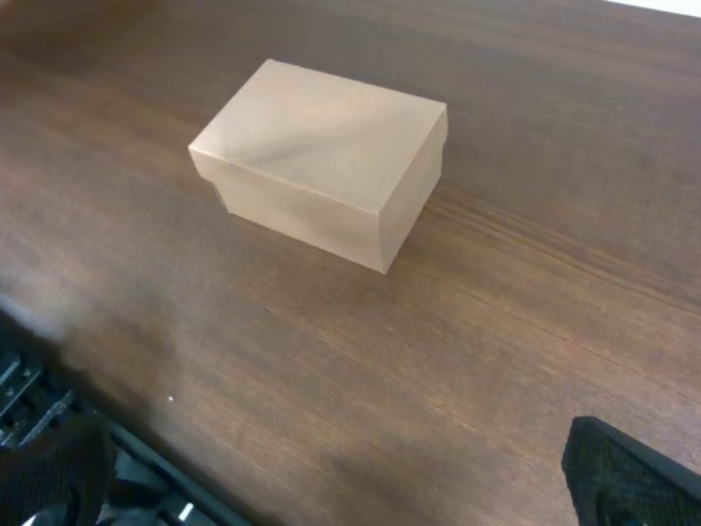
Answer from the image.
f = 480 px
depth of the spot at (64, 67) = 705 millimetres
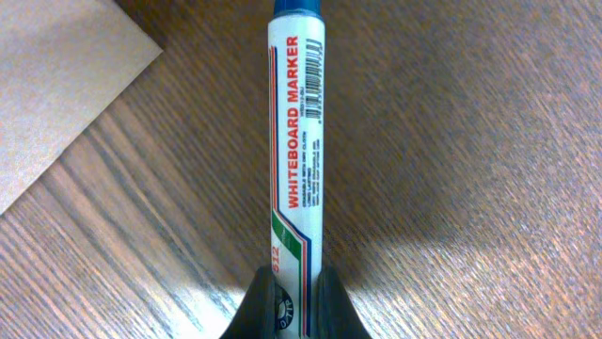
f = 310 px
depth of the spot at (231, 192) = 97 millimetres
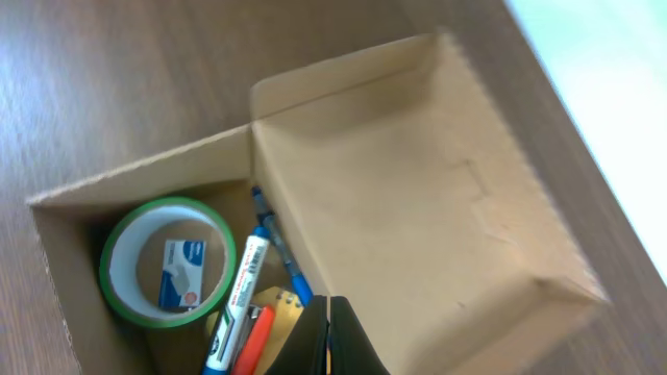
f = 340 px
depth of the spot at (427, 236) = 223 millimetres
